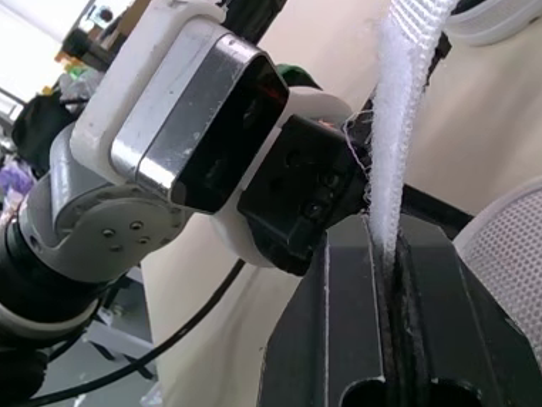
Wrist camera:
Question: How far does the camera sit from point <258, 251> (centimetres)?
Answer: 19.1 centimetres.

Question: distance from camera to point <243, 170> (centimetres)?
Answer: 15.7 centimetres.

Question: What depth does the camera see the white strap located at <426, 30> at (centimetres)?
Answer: 7.6 centimetres.

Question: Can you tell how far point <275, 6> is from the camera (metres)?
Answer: 0.150 metres.

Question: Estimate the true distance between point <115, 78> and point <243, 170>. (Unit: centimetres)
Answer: 4.2 centimetres.

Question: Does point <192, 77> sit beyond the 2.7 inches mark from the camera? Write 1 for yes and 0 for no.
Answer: 1

